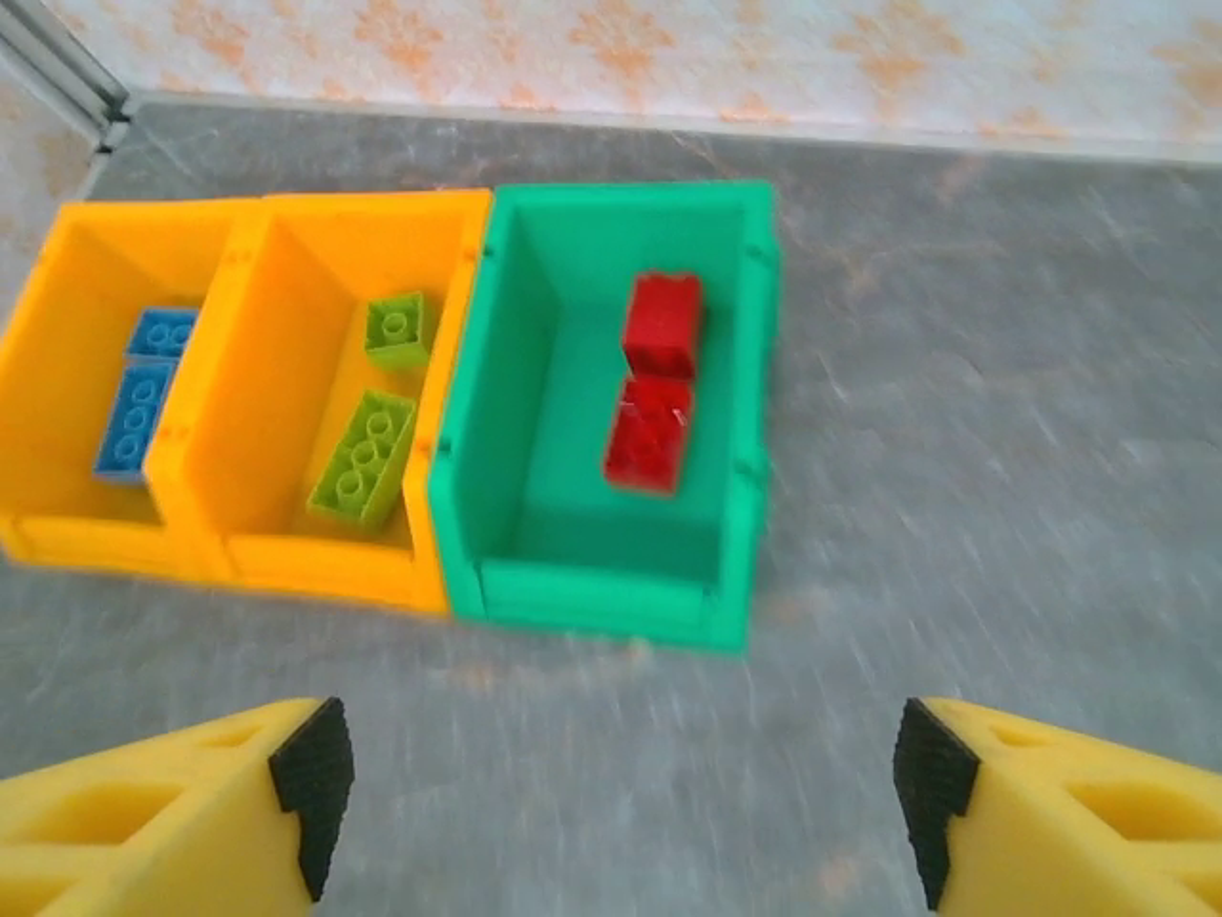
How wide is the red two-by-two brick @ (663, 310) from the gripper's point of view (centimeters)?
approx. 3.3 cm
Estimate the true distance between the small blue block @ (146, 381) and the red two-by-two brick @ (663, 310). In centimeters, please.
approx. 28.7 cm
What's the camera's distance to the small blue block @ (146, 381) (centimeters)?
approx. 40.4 cm
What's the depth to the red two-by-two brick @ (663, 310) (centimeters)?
approx. 34.0 cm
